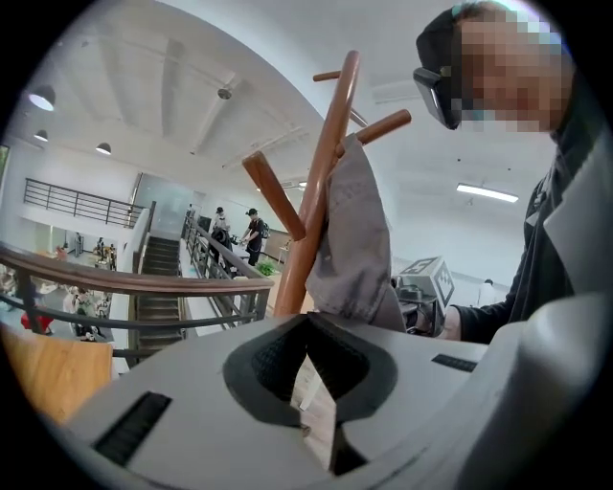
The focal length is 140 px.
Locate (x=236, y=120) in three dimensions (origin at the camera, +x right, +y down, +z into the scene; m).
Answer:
(-1.670, -2.875, 2.569)

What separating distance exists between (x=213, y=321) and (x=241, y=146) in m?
4.71

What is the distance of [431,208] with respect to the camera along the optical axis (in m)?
3.05

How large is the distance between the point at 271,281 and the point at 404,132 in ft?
9.88

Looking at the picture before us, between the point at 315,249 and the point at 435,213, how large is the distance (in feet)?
14.43

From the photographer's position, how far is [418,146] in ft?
6.54

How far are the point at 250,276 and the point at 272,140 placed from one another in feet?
11.74

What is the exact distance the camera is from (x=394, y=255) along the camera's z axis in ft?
11.79

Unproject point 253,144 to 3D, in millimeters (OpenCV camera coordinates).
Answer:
(-1519, -2774, 3453)

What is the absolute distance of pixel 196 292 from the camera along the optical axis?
54.0 centimetres

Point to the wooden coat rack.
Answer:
(321, 172)

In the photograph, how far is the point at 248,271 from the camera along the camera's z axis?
1.03m

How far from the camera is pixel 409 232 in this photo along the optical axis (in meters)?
3.40

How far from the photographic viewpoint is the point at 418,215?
10.741 feet

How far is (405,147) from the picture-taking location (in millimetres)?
2147
